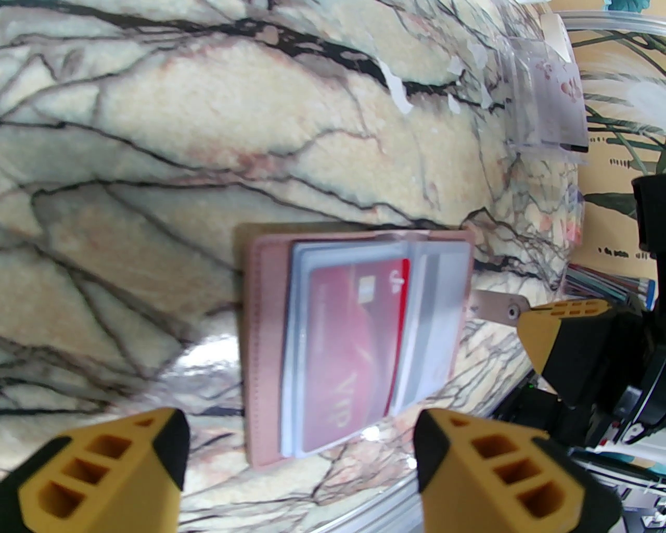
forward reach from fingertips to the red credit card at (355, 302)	0.05 m
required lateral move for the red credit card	right
